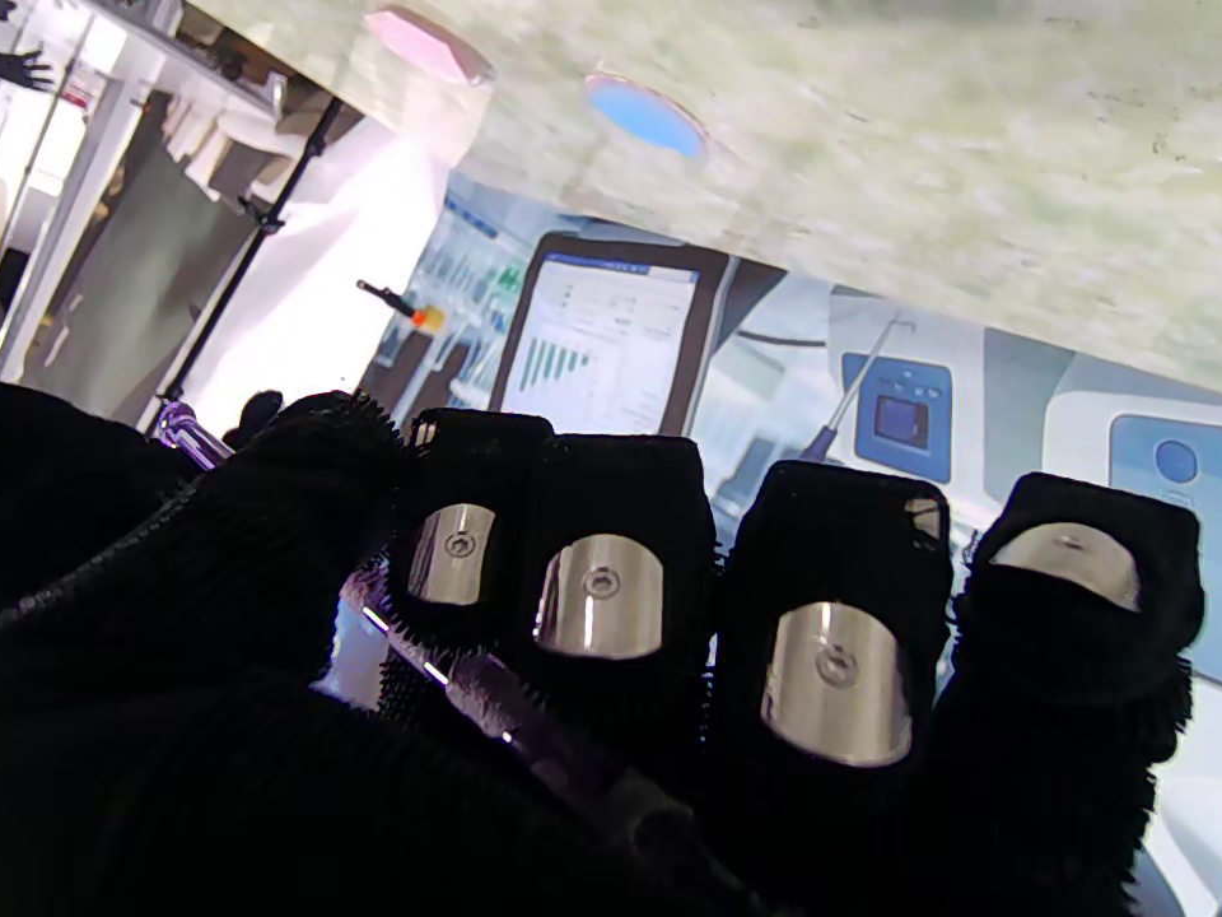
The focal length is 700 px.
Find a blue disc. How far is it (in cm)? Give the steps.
Pixel: (643, 113)
Endpoints: (584, 84), (707, 146)
Size in pixels = sqrt((707 - 584)^2 + (146 - 84)^2) = 138 px
Real size: about 8.8 cm
Distance from the camera = focal length * real size / size in pixels = 700 * 8.8 / 138 = 44.6 cm
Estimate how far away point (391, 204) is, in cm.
125.0
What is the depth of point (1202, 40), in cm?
19.5
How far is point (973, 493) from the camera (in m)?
0.556
